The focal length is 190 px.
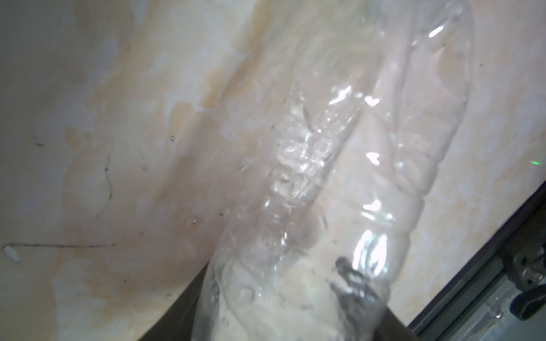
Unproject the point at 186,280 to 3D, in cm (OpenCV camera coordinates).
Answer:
(-4.5, 5.5, 9.4)

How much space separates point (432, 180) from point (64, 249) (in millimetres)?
194

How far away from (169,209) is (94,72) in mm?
53

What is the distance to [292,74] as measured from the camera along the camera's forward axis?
0.083 metres

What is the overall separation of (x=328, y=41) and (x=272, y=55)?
0.085ft

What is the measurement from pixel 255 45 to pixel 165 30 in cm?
3.2

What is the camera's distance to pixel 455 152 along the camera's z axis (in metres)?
0.123

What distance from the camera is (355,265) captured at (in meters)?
0.125

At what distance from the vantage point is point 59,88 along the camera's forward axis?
0.209 feet

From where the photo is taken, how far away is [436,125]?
0.370ft

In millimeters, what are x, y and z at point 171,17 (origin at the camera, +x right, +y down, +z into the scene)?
(-37, -48, 67)

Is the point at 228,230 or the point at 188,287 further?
the point at 228,230

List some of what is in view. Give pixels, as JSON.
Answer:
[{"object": "bottle", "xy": [310, 192]}]

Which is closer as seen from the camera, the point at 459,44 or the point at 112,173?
the point at 112,173

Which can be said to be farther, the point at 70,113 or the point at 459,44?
the point at 459,44

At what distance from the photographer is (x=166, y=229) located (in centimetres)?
8.5

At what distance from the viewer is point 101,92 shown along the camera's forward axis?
0.067 metres

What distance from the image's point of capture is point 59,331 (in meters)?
0.084
